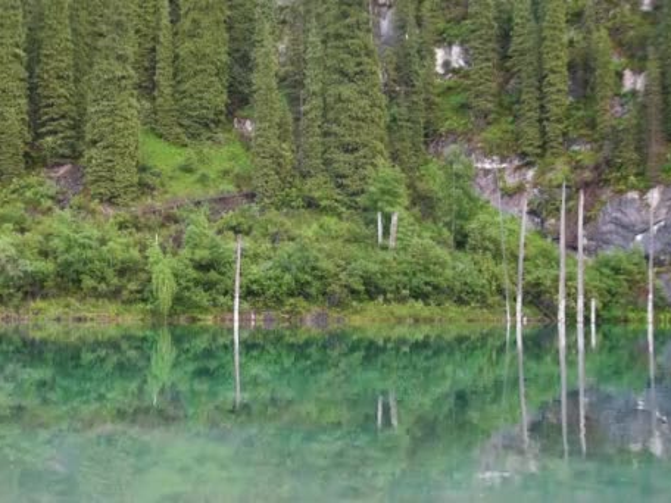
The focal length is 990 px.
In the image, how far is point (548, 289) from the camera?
174 ft

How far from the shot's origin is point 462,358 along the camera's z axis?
113ft

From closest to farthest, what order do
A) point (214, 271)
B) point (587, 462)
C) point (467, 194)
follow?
point (587, 462)
point (214, 271)
point (467, 194)

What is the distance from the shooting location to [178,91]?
67745mm

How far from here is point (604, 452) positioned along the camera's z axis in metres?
17.2

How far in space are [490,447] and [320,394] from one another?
7.64 metres

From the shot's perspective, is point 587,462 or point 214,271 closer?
point 587,462

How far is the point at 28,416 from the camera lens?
20.4 metres

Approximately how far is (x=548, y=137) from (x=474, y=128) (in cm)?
597

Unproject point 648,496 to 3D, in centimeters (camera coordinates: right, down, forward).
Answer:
(439, 344, 1403)

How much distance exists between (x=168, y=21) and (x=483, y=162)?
23944 millimetres

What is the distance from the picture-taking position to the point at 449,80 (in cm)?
7445

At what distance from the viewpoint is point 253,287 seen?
50889 millimetres

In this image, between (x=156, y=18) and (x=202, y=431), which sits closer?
(x=202, y=431)

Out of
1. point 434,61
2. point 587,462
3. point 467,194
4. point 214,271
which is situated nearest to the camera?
point 587,462

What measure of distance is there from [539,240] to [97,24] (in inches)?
1328

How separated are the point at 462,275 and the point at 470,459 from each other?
3673 centimetres

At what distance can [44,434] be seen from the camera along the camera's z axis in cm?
1838

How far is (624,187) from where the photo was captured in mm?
60292

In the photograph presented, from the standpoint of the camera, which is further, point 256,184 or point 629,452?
point 256,184

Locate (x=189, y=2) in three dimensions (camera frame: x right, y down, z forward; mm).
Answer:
(-10414, -17743, 70009)

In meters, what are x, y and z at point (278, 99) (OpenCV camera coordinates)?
(-3.66, -9.84, 63.76)

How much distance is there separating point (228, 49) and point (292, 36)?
4715 millimetres
